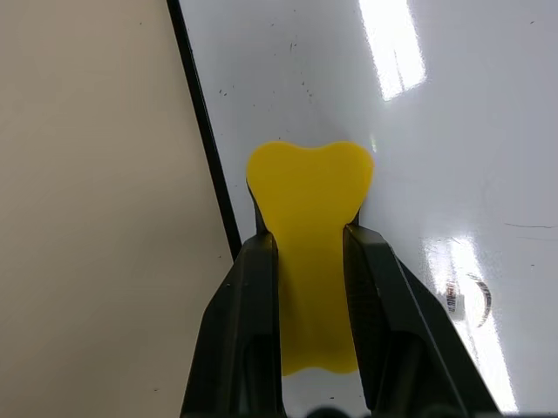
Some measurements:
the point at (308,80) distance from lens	11.3 cm.
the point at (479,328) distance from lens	11.0 cm.
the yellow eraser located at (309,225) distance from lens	9.3 cm.
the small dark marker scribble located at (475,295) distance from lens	11.1 cm.
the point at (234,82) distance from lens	11.4 cm.
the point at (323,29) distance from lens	11.0 cm.
